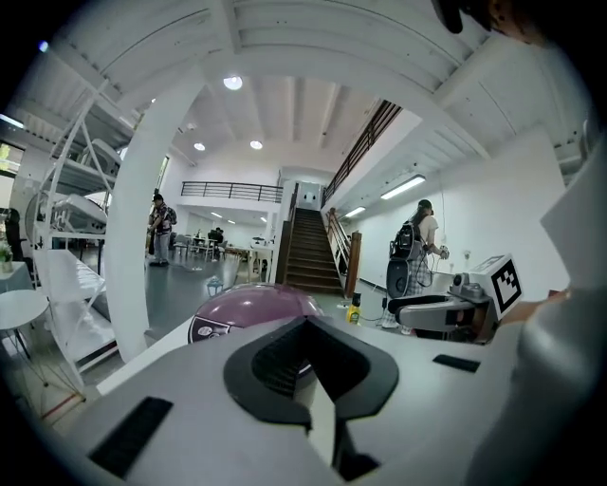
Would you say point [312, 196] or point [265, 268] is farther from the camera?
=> Point [312, 196]
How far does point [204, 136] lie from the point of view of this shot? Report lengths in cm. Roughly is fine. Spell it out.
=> Four hundred ninety-nine centimetres
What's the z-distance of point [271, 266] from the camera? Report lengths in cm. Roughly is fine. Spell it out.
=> Two hundred fifty-four centimetres
